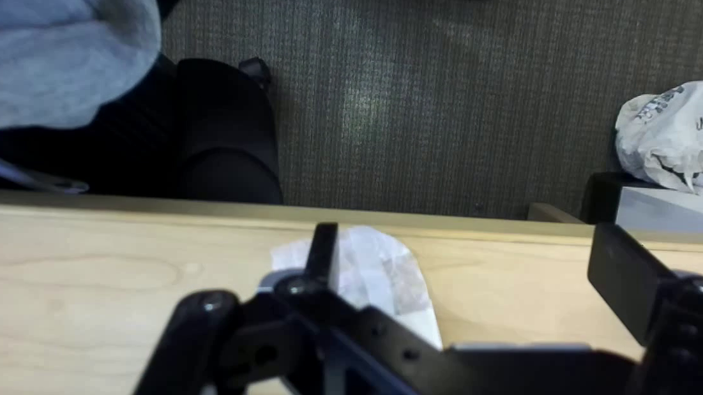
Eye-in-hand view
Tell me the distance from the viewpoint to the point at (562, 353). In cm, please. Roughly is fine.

9 centimetres or so.

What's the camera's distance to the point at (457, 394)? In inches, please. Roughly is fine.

Roughly 3 inches.

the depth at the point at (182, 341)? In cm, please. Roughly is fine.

It's 10 centimetres away.

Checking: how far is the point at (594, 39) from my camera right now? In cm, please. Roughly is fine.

That's 94 centimetres.

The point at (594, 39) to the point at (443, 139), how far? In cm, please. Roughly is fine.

I get 38 centimetres.

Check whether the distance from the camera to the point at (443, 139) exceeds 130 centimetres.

No.

